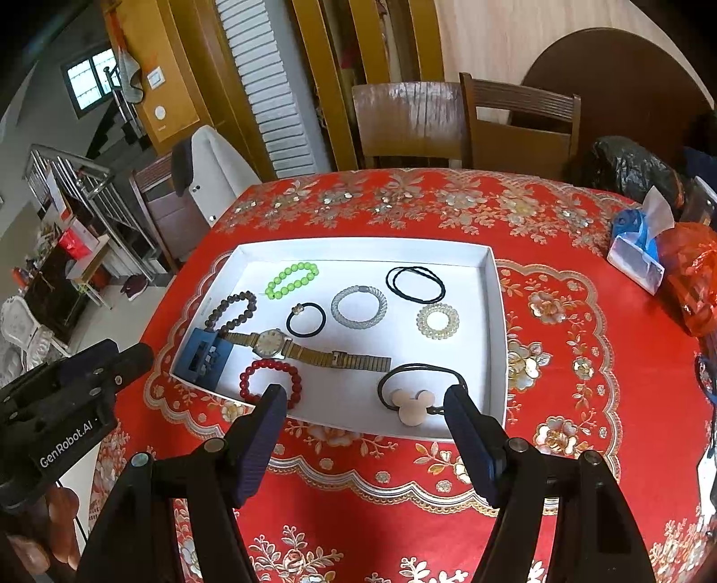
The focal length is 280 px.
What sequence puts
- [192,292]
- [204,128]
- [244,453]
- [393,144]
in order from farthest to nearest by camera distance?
[393,144], [204,128], [192,292], [244,453]

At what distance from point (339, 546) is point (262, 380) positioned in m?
0.18

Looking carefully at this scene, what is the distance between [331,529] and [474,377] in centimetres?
18.3

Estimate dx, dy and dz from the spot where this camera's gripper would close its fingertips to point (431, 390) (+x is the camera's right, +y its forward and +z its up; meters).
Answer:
(0.060, 0.104, -0.027)

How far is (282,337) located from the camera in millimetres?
284

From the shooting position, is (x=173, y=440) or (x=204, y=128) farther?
(x=204, y=128)

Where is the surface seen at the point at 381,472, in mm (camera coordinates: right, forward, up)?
(16, 203, -127)

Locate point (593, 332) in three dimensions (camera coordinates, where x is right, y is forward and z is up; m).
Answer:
(0.262, 0.230, -0.016)

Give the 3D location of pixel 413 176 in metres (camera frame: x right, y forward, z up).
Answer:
(0.095, 0.455, 0.261)

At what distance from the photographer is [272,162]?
38.22 inches

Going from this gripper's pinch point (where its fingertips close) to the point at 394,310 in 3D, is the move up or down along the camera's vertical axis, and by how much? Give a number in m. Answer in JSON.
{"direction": "up", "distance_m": 0.045}

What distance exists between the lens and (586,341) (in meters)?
0.23

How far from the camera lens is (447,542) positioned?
15.8 cm

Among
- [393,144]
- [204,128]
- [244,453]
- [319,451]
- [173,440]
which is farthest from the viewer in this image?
[393,144]

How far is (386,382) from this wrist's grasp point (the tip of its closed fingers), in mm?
120

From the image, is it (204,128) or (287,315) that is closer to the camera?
(287,315)

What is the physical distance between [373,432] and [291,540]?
12.6 cm

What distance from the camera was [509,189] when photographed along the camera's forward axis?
39.9cm

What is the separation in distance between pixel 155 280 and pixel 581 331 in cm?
247.2

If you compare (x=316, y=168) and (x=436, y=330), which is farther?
(x=316, y=168)

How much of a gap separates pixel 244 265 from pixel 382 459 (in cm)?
31.5

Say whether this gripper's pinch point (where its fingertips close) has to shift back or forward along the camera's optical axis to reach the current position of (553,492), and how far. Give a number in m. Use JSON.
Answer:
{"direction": "back", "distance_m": 0.072}

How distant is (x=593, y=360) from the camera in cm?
21.4

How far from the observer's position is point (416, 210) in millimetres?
391

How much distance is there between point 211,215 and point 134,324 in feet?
4.85

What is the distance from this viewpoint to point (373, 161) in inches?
33.45

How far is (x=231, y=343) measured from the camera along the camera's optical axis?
29.9 cm
